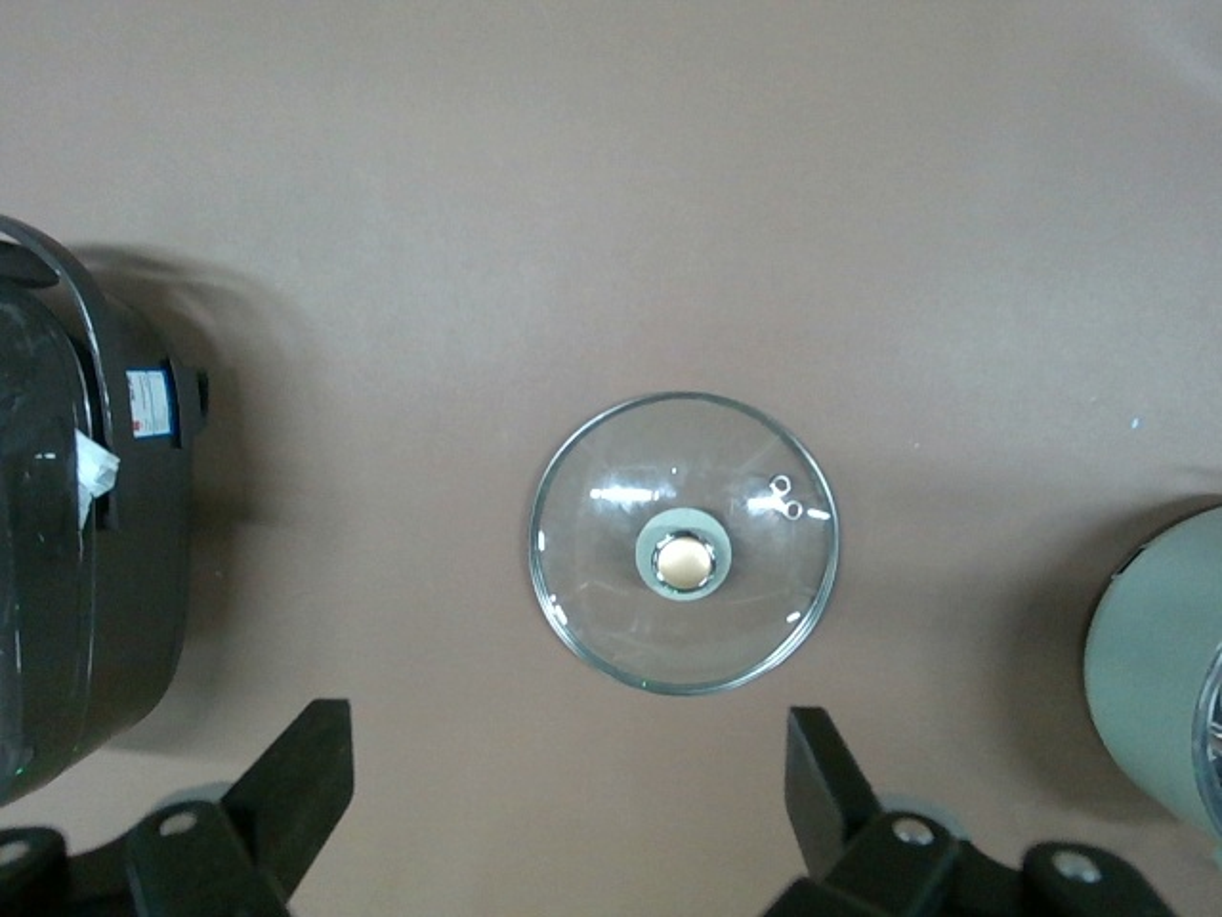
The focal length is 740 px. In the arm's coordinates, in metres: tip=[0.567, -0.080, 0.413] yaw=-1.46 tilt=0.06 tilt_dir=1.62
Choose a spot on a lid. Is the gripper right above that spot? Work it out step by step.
Lid: pixel (684, 530)
Where the gripper would land: (635, 501)
Gap right in the picture ≈ 0.037 m
Gap up in the picture ≈ -0.015 m
Picture right, in the arm's axes = (cos(yaw), sin(yaw)) = (cos(-1.46), sin(-1.46)) = (0.111, -0.994)
Picture up, in the arm's axes = (-sin(yaw), cos(yaw)) = (0.994, 0.111)
Move = gap right * picture right + gap up * picture up = 0.037 * (0.111, -0.994) + (-0.015) * (0.994, 0.111) = (-0.011, -0.038) m
Goal = tip + move = (0.567, -0.080) + (-0.011, -0.038) = (0.556, -0.118) m
Length of the move = sqrt((-0.011)^2 + (-0.038)^2) = 0.040 m
Lined up (within 0.02 m)? 0.040 >= 0.02, so no
